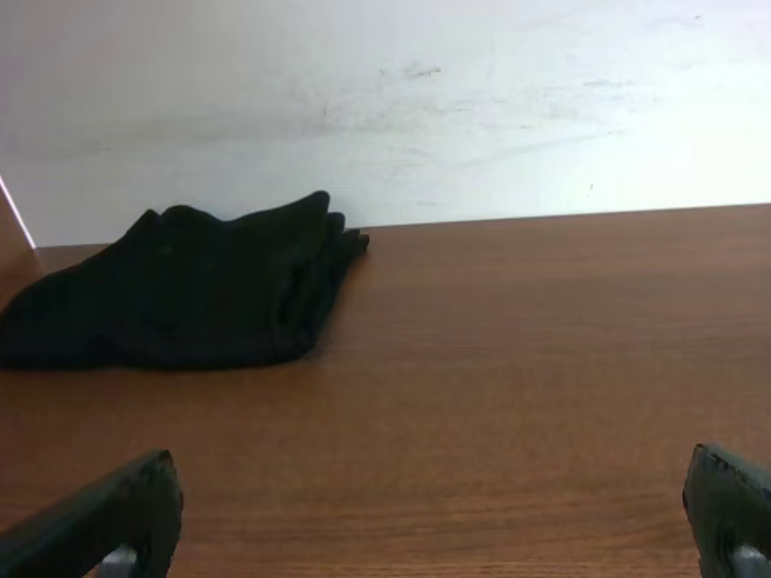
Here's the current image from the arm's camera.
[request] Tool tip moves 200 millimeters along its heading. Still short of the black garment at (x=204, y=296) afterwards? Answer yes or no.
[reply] yes
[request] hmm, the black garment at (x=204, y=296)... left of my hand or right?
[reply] left
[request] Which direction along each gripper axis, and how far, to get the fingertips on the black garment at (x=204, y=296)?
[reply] left by 205 millimeters; down by 134 millimeters; forward by 337 millimeters
